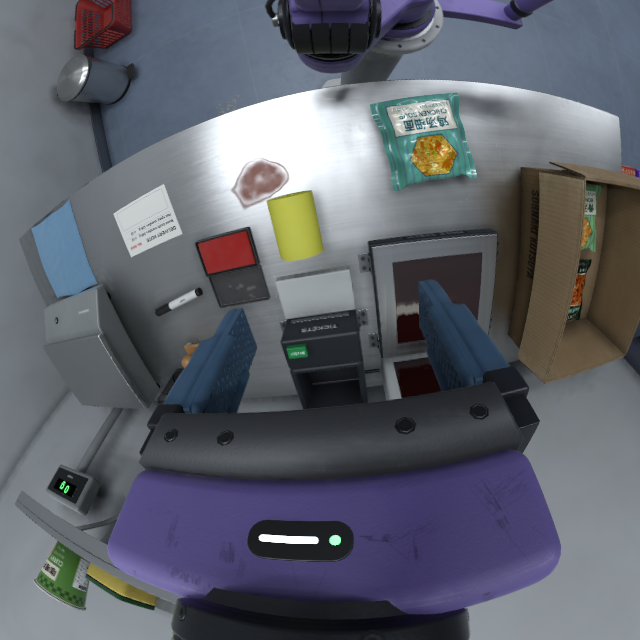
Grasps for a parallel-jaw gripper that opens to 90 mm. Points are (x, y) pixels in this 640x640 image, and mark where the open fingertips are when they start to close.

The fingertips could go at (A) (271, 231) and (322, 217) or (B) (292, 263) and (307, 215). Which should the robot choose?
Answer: A

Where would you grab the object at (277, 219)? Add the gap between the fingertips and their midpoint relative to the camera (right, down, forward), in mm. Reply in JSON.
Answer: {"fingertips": [[269, 230], [324, 219]], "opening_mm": 90, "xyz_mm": [-37, -148, 423]}

